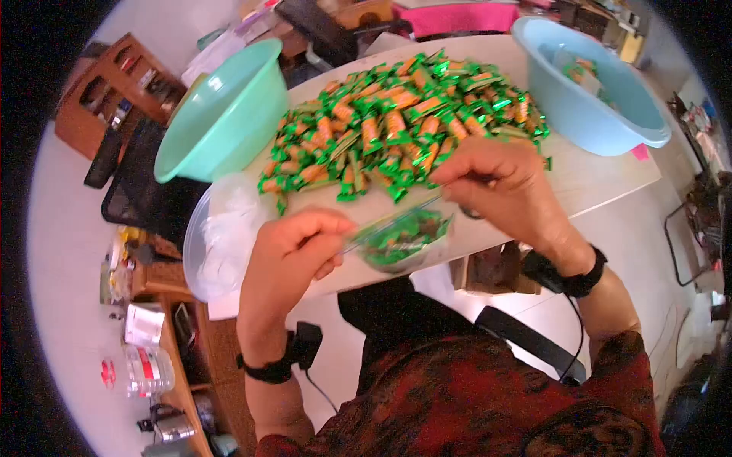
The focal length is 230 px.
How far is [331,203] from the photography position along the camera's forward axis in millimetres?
396

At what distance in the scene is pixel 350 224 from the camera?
206 mm

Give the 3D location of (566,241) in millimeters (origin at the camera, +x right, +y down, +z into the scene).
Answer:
(150, 0, 149)

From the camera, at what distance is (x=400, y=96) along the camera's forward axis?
0.313m

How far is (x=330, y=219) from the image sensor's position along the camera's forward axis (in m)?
0.195

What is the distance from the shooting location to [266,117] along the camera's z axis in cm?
45.7

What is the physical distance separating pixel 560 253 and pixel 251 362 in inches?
11.83

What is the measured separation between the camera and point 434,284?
1.039m

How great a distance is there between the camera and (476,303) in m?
0.988

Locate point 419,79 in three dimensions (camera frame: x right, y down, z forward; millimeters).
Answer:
(61, -273, 319)

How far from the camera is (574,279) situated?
0.181 meters

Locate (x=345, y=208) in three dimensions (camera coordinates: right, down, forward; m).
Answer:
(-0.064, -0.056, 0.388)

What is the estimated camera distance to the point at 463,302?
3.306 ft
